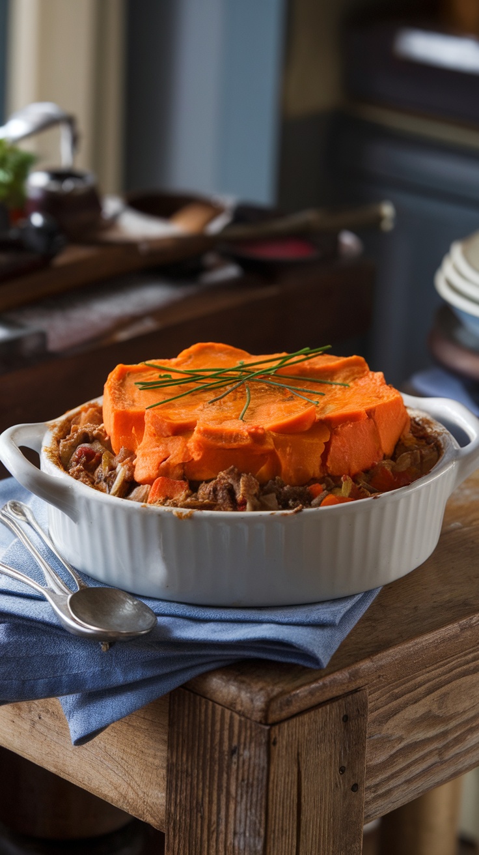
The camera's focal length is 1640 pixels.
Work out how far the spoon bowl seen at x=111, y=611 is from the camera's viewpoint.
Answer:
920 mm
